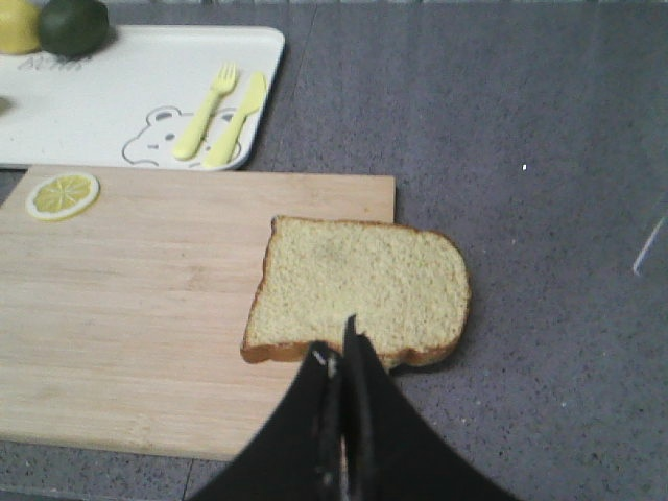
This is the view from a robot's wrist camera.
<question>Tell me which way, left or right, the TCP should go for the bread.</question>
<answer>right</answer>
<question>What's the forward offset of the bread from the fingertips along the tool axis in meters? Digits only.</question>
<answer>0.216</answer>
